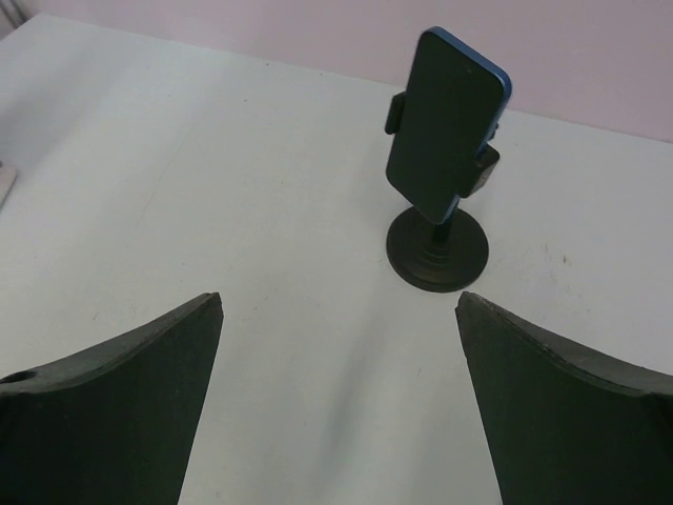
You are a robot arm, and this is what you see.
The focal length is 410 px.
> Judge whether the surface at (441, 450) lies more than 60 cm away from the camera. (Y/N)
N
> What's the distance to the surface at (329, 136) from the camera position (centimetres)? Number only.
56.0
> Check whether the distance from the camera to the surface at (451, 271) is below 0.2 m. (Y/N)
N
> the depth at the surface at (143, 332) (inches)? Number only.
4.0
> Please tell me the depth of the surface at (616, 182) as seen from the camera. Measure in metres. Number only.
0.512
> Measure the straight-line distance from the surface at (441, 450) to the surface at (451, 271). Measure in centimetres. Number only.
17.3
